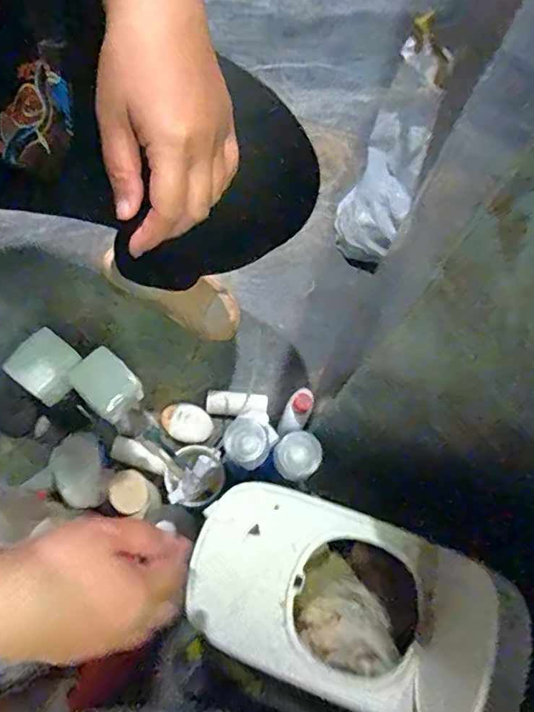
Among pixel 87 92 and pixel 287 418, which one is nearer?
pixel 87 92

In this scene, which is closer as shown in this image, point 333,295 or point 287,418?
point 287,418

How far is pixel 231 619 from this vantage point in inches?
19.15

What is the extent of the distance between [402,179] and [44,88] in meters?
0.603

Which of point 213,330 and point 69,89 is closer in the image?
point 69,89

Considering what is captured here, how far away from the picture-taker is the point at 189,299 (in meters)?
0.875

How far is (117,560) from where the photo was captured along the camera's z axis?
302 mm

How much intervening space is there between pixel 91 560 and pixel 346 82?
1.041m

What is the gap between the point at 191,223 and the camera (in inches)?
12.87

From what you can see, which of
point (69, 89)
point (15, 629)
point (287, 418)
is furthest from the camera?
point (287, 418)

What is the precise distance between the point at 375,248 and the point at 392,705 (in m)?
0.647

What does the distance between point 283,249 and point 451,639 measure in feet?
2.127

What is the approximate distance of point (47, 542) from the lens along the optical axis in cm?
28.5

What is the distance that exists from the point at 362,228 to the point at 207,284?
0.274 metres

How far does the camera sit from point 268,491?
0.528 metres

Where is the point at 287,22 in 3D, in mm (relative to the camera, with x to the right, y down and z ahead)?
(40, -690, 1118)

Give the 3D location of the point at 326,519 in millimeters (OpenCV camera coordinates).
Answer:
(57, 157, 518)

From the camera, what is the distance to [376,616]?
601mm

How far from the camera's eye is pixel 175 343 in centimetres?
89.2

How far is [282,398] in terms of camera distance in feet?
2.825

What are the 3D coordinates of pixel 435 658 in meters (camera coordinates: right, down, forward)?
(0.150, 0.271, 0.487)

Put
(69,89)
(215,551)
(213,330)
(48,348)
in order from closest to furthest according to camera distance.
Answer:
(69,89) → (215,551) → (48,348) → (213,330)

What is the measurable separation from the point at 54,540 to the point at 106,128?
230mm
